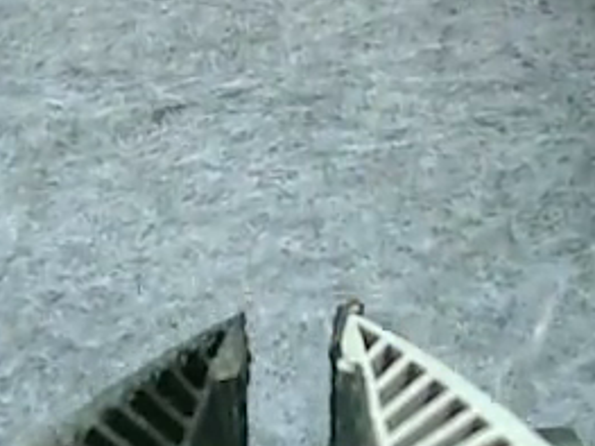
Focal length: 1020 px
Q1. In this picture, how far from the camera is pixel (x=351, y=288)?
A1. About 20.1 centimeters.

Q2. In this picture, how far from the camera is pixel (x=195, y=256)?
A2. About 20.7 centimeters.

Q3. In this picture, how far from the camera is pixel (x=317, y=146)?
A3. About 21.6 centimeters.

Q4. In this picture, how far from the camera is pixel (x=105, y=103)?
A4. About 22.7 centimeters.

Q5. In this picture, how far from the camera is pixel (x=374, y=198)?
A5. About 20.9 centimeters.

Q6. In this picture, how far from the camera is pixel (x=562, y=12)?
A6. About 22.6 centimeters.

